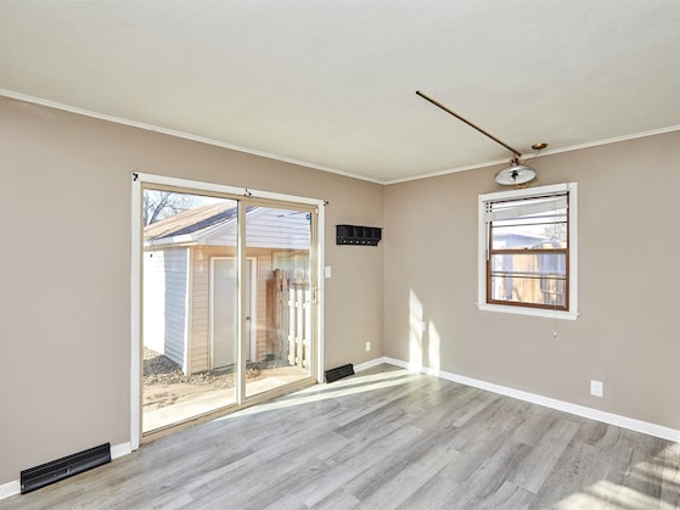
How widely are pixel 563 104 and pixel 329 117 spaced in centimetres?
165

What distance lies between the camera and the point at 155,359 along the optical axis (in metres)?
3.08

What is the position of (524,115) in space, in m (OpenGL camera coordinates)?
(1.37, 1.04, -2.65)

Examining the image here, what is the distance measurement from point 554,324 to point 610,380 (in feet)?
2.08

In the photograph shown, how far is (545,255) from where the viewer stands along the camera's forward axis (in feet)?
11.8

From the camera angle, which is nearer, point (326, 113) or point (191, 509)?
point (191, 509)

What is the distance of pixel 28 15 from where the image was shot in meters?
1.60

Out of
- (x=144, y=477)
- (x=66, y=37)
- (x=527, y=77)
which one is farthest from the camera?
(x=144, y=477)

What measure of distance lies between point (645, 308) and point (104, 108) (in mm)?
4554

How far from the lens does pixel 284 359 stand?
13.4ft

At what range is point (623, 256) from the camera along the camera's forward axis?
3110 millimetres

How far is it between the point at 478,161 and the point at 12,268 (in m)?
4.11

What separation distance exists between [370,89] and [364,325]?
3.21 metres

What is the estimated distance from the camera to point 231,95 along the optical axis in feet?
7.83

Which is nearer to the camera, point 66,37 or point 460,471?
point 66,37

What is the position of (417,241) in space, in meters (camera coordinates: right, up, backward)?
(1.01, 0.17, -4.65)

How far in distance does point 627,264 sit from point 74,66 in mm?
4263

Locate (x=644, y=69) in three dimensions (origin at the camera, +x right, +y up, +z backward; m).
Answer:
(1.71, 1.04, -1.98)

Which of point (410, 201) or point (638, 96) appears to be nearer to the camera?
point (638, 96)

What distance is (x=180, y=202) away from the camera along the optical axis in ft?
10.5

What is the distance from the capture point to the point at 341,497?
227 cm

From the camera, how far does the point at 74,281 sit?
2.62 meters

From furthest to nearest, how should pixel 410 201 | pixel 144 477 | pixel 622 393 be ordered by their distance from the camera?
pixel 410 201 → pixel 622 393 → pixel 144 477
